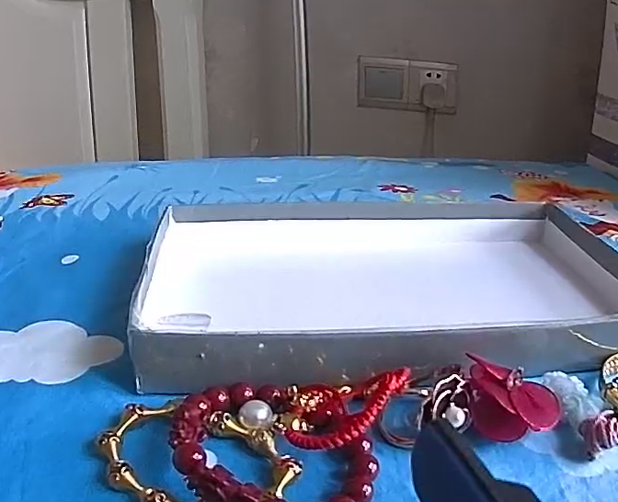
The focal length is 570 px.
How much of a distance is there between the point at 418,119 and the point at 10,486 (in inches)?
35.98

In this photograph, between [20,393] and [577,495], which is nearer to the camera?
[577,495]

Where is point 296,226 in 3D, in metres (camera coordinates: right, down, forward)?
(-0.009, -0.017, 0.399)

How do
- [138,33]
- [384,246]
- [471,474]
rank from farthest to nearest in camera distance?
[138,33], [384,246], [471,474]

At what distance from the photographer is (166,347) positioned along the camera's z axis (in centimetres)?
23.0

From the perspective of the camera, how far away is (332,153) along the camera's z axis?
1.003 m

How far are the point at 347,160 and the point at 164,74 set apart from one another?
16.34 inches

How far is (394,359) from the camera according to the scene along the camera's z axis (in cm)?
24.4

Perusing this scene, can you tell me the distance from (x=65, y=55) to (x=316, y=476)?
0.928 meters

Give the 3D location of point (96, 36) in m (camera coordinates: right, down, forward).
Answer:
(-0.354, -0.380, 0.888)

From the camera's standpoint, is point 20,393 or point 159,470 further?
point 20,393

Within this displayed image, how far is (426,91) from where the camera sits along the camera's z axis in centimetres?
95.8

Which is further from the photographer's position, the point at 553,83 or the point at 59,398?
the point at 553,83

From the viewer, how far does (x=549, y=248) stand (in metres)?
0.408

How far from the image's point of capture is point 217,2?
35.90 inches

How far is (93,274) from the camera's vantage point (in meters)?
0.351

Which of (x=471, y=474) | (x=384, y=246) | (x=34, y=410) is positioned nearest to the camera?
(x=471, y=474)

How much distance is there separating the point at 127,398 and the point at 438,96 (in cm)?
85.8

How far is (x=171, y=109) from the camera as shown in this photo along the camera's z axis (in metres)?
0.914

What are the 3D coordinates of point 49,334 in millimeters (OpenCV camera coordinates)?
(-138, 45, 279)

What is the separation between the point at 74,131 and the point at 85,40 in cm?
16.9

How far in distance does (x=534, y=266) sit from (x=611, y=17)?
55.1 centimetres

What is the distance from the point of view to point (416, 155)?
0.998 m
